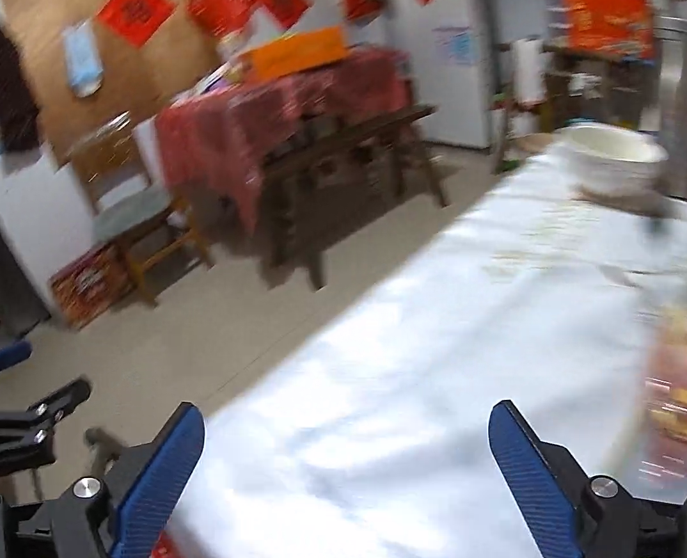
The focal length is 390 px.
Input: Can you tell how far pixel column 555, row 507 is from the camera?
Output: 0.064 metres, roughly.
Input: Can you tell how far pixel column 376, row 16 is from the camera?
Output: 2.348 metres, roughly.
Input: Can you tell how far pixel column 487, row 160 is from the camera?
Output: 2.222 metres, roughly.
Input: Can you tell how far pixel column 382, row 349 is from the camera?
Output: 0.265 metres, roughly.
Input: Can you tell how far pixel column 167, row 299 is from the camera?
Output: 1.713 metres, roughly.
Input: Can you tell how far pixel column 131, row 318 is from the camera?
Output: 1.666 metres, roughly.
